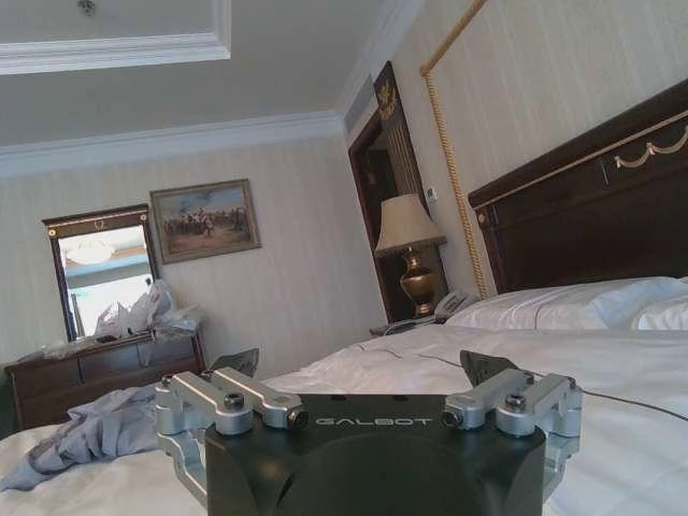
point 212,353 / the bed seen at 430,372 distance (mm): 2908
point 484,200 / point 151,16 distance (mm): 2132
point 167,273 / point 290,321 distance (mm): 1084
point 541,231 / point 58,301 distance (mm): 3328
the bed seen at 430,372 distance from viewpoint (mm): 815
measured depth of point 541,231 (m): 1.728
